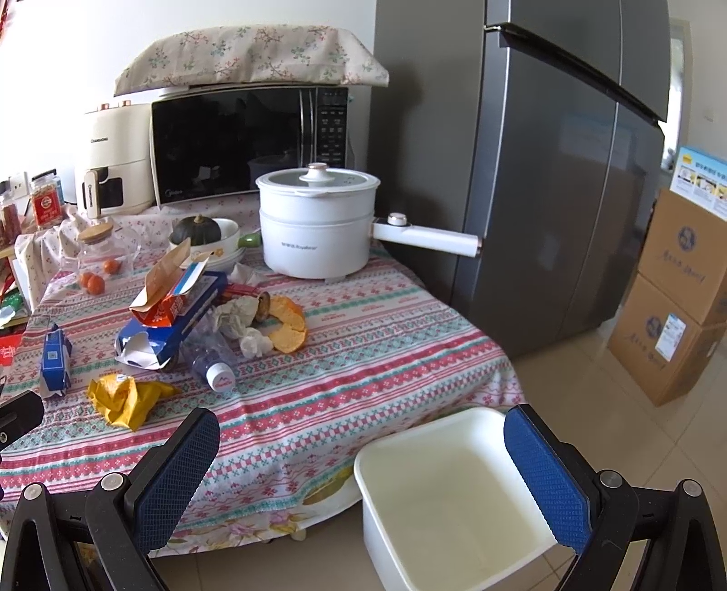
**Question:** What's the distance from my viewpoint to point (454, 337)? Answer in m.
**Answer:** 0.502

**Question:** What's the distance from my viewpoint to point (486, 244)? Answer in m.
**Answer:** 0.622

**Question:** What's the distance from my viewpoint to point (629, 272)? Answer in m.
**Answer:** 0.984

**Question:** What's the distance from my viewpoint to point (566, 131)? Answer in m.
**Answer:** 0.553

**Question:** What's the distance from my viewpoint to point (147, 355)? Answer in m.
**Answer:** 0.339

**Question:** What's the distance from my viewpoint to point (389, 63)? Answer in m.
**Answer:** 0.777

